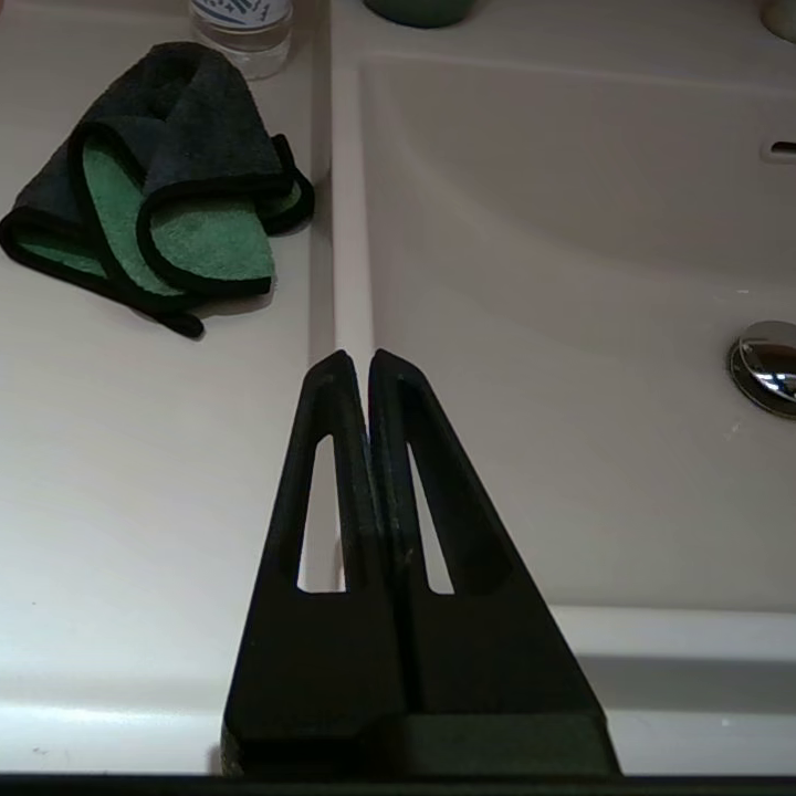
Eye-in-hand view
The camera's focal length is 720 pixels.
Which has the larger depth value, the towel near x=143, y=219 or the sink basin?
The sink basin
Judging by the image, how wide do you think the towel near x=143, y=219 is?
12.8 centimetres
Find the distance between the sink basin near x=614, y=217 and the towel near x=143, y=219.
31.6 centimetres
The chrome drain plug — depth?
43.6 centimetres
